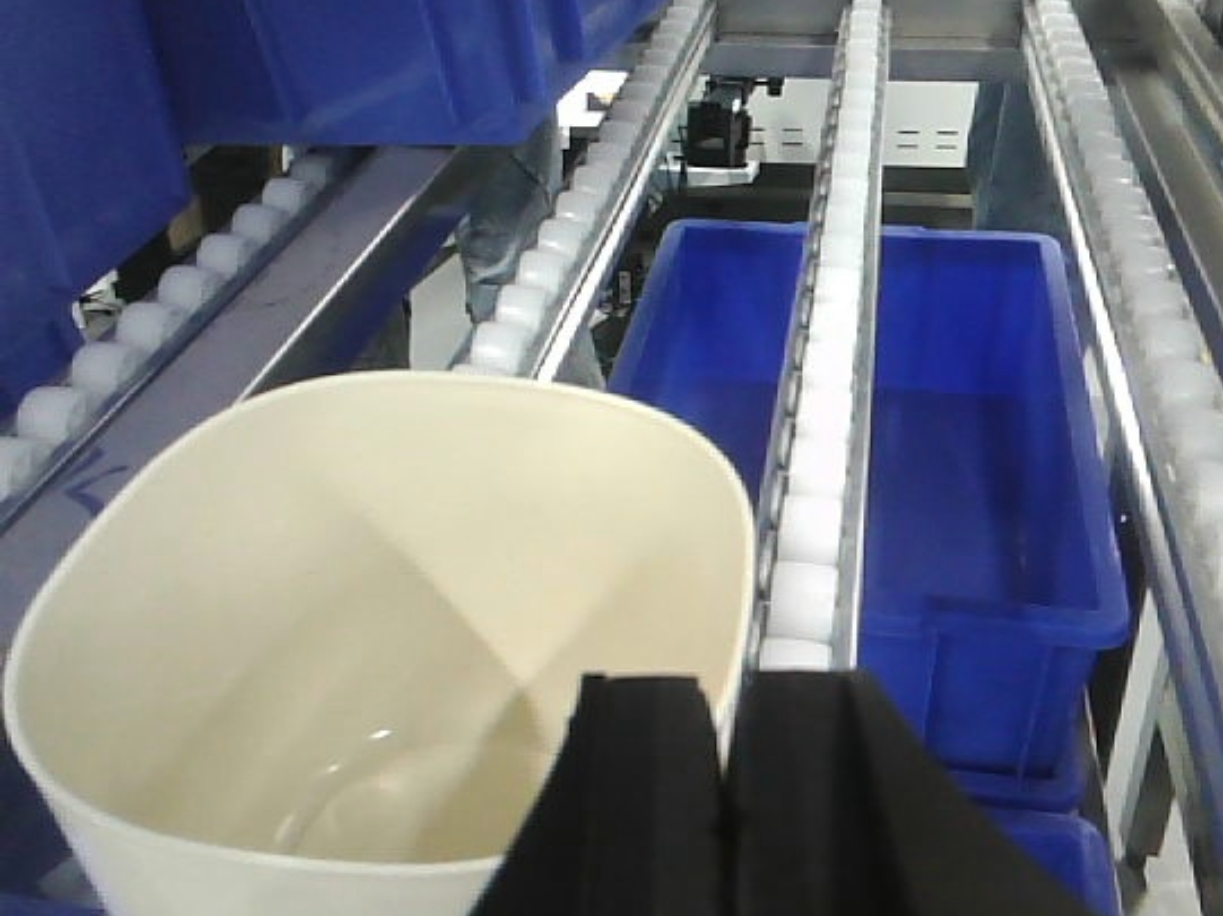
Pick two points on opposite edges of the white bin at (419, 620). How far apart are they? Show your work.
Real span ≈ 13.8 cm
Edges: (94, 884), (670, 418)
Apparent span = √((670 − 94)² + (884 − 418)²) = 741 px
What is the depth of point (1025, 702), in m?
0.699
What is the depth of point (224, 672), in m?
0.261
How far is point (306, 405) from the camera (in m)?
0.257
